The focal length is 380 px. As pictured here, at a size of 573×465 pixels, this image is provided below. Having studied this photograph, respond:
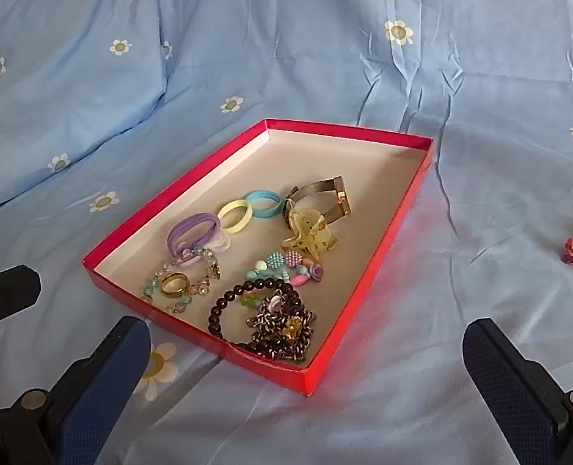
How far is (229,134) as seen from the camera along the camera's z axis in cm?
56.2

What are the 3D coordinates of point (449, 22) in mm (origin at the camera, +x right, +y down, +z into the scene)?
(259, -333, 492)

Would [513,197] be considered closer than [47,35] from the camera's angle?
Yes

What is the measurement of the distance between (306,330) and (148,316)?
0.114m

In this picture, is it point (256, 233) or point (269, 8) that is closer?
point (256, 233)

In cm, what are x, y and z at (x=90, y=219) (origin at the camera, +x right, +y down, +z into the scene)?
(-25.3, -1.3, 43.9)

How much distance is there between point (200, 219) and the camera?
1.009ft

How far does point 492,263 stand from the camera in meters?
0.243

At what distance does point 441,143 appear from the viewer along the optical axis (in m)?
0.418

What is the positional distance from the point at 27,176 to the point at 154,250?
44.0 centimetres

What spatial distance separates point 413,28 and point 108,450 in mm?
640

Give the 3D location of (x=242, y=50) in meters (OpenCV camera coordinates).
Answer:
(-0.091, -0.361, 0.684)

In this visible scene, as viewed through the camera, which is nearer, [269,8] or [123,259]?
[123,259]

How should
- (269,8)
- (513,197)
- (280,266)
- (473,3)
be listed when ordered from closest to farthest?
(280,266) → (513,197) → (473,3) → (269,8)

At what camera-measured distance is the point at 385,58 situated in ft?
1.753

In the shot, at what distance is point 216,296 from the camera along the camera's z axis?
26.9 cm

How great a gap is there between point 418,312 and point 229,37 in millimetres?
680

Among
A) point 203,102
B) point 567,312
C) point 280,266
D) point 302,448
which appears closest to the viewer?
point 302,448

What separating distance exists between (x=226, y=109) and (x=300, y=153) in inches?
11.77

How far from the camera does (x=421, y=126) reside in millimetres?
466

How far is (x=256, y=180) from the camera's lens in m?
0.393

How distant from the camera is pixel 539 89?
0.430 metres

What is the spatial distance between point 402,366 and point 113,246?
0.251m
